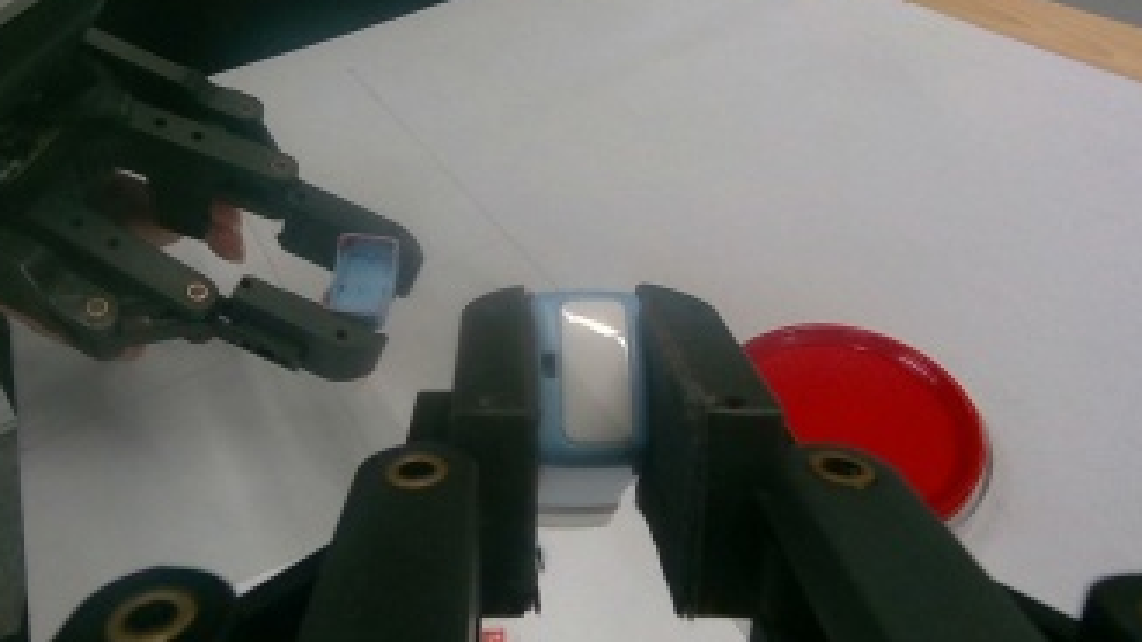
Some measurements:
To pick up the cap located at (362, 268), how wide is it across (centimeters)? 1.6 centimeters.
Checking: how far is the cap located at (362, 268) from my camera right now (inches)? 8.0 inches.
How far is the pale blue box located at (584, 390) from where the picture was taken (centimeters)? 9.2 centimeters.
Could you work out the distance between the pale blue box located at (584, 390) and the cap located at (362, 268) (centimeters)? 12.4 centimeters.
